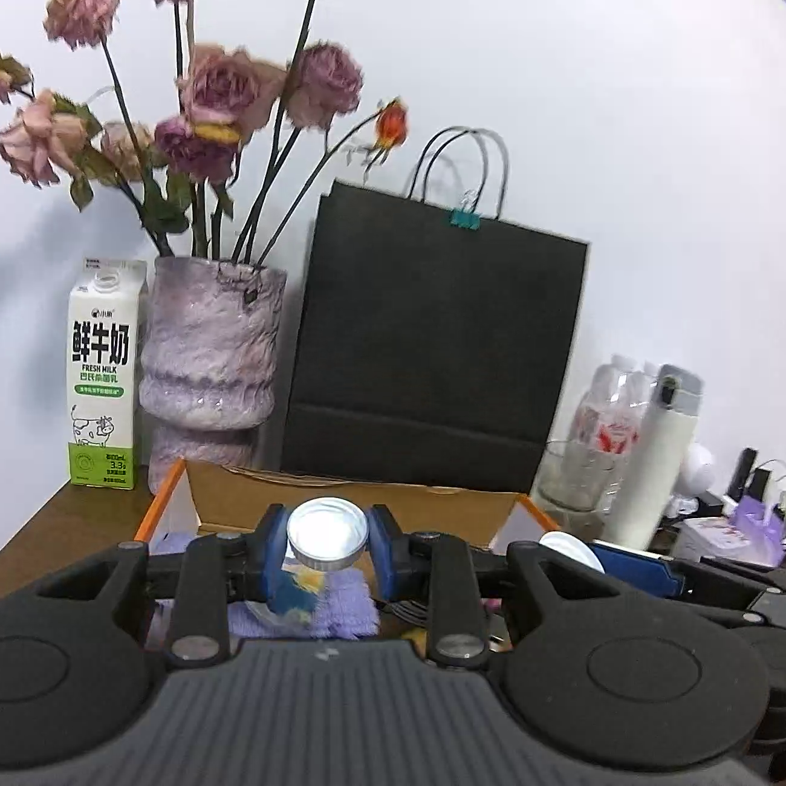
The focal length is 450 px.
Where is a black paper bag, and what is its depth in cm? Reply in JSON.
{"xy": [432, 345], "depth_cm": 39.4}
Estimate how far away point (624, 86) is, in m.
0.400
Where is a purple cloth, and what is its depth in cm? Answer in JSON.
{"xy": [345, 612], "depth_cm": 24.4}
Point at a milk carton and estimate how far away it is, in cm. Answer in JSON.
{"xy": [107, 298], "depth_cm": 37.9}
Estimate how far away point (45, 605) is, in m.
0.061
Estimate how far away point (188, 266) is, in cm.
34.9
